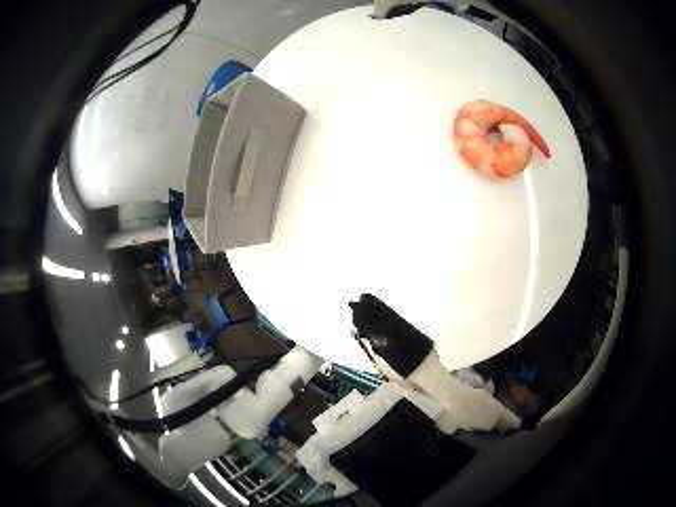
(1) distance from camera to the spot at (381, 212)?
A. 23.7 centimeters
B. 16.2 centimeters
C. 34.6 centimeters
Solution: A
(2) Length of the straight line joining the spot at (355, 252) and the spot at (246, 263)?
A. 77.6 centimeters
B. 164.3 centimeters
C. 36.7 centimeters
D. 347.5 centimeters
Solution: C
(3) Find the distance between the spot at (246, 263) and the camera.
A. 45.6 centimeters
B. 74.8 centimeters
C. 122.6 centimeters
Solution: A
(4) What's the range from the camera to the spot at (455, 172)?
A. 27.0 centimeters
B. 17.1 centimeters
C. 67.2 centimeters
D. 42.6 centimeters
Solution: B
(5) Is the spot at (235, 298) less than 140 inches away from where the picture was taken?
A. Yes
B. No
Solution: A
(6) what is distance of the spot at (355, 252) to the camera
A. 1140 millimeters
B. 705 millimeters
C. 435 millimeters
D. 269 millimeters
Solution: D
